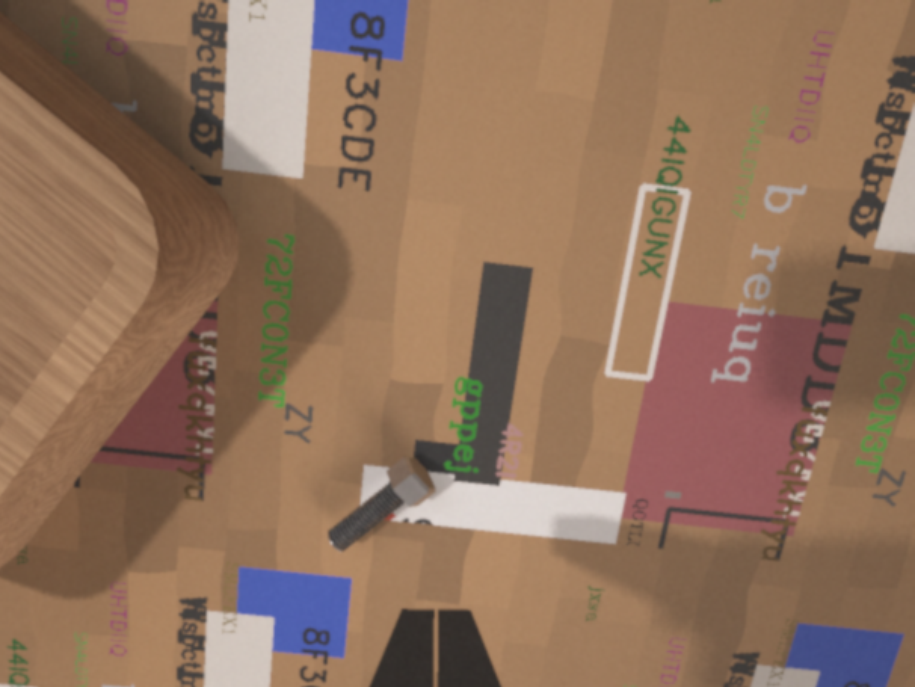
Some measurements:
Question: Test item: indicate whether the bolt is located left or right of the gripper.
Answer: left

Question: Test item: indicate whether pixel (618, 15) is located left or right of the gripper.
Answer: right

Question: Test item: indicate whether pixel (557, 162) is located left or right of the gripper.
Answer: right

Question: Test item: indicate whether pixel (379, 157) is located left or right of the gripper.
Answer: left

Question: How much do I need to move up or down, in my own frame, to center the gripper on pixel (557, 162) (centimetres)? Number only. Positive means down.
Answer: -9.6

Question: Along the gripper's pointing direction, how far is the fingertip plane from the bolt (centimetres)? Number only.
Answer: 5.3

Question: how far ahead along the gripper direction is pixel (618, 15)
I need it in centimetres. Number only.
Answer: 6.4

